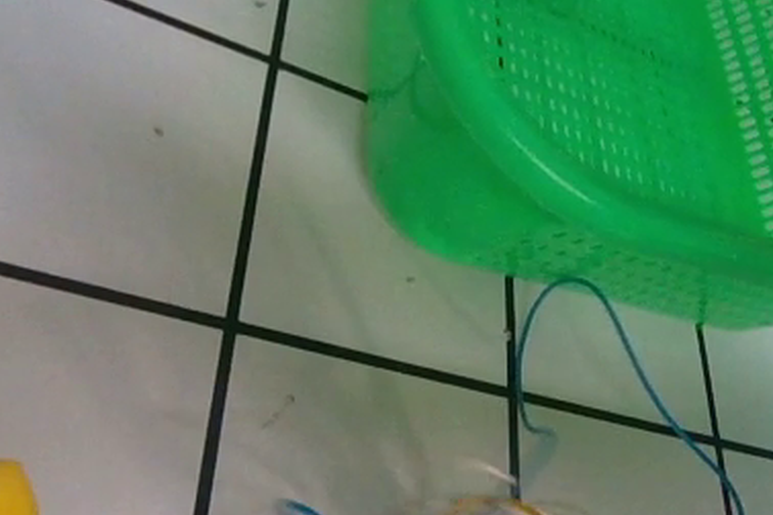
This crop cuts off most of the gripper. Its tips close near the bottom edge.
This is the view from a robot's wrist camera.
estimated depth of the green basket @ (589, 184) (inches) ... 7.4
the green basket @ (589, 184) left or right of hand ... right
